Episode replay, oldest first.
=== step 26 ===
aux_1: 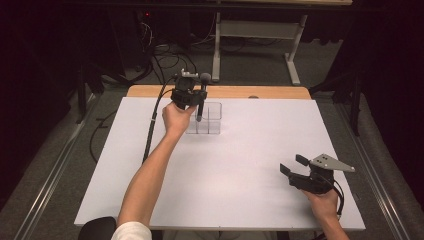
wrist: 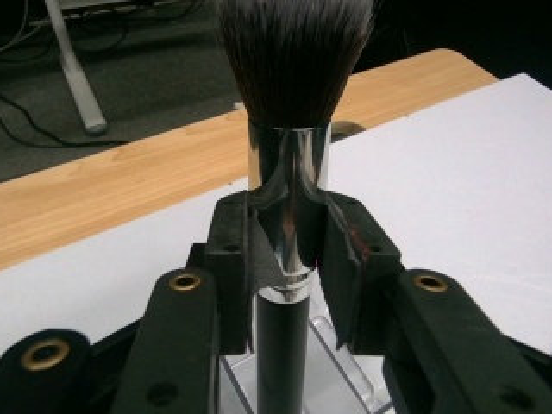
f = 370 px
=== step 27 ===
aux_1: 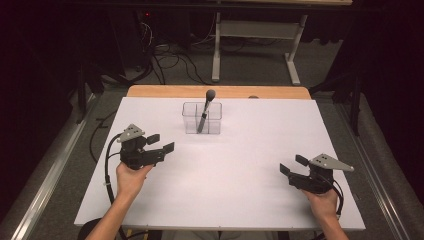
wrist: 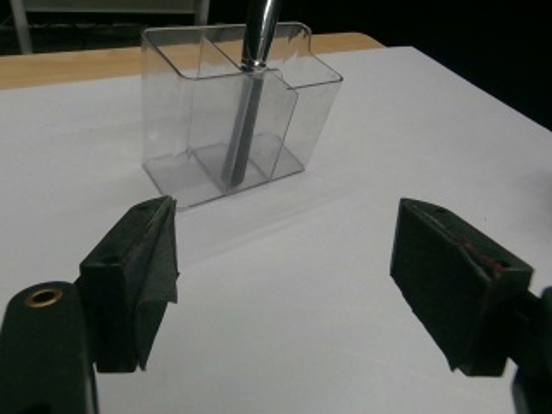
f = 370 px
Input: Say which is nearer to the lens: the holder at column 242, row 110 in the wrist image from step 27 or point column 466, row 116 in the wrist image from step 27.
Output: The holder at column 242, row 110 in the wrist image from step 27 is nearer the lens.
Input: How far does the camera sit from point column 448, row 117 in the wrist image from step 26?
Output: It's roughly 39.5 centimetres from the lens.
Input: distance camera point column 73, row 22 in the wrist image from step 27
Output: The depth is 180.4 centimetres.
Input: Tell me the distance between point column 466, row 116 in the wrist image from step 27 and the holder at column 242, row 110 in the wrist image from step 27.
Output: Around 38.6 centimetres, point to point.
